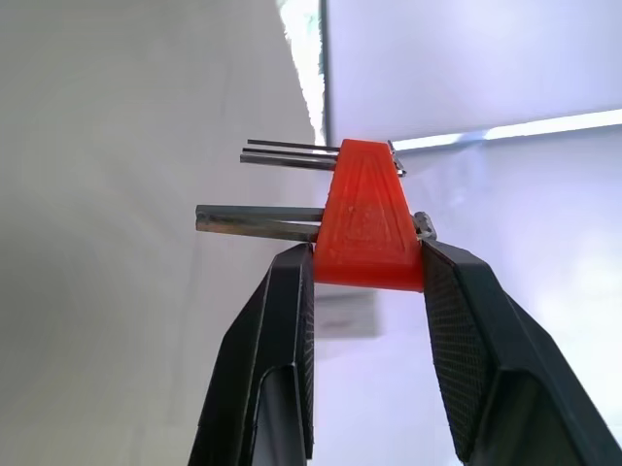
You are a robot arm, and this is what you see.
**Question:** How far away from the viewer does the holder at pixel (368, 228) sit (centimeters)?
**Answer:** about 10.2 cm

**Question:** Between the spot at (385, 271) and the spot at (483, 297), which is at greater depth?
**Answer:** the spot at (385, 271)

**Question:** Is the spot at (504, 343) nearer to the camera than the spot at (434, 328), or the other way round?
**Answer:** the spot at (504, 343)

